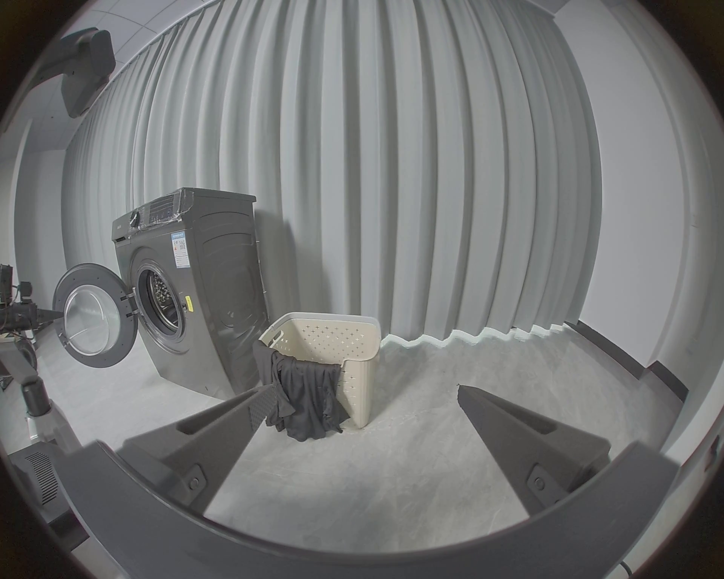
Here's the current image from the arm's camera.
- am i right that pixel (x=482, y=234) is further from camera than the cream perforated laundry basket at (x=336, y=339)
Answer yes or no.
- yes
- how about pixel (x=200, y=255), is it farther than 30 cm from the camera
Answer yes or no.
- yes
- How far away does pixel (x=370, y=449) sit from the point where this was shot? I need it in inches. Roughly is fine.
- 21 in from the camera.
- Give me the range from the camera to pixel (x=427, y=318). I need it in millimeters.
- Maybe 1126 mm.
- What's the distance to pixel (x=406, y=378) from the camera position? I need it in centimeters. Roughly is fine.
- Roughly 87 cm from the viewpoint.
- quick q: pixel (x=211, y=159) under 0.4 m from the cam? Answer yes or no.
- no
